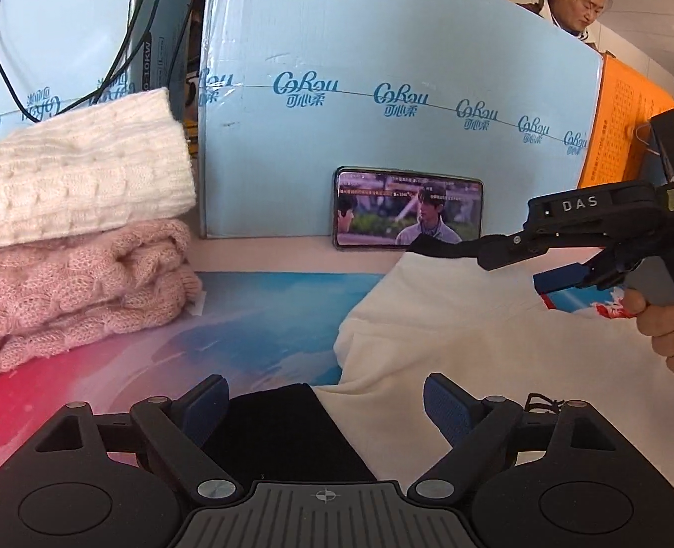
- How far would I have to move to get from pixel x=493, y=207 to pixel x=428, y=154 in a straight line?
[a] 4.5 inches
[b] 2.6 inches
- a
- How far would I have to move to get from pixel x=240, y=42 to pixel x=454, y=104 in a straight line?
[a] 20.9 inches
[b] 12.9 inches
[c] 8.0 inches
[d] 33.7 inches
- c
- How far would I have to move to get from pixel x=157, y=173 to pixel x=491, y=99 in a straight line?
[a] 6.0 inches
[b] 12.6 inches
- b
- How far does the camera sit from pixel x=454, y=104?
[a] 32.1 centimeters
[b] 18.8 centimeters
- a
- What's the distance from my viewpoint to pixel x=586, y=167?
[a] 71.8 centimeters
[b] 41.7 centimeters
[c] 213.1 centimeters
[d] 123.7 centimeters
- b
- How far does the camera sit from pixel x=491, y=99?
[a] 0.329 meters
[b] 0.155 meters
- a
